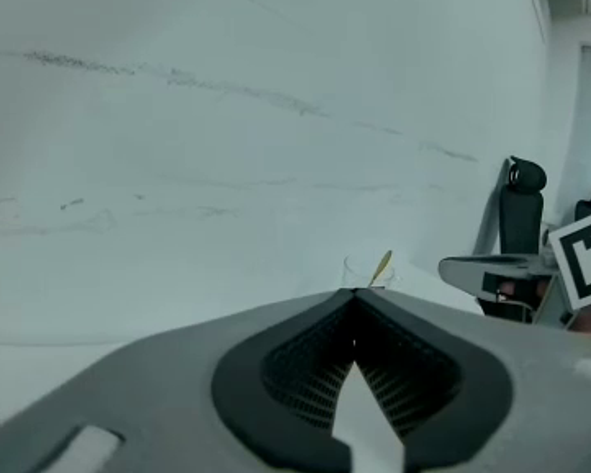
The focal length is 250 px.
How far away from the viewer does the spot at (292, 40) sit?

The depth is 24.3 cm.

Tell me how far into the scene the spot at (465, 23) sits, measured from the camera.

It's 36.8 cm away.

Which one is deeper in the image, the spot at (554, 35) or the spot at (460, 153)?

The spot at (554, 35), I'd say.

Give me the depth of the spot at (506, 171).

I'd say 92.1 cm.

Who's closer to the camera, the spot at (275, 22) or the spot at (270, 285)?

The spot at (275, 22), by the look of it.

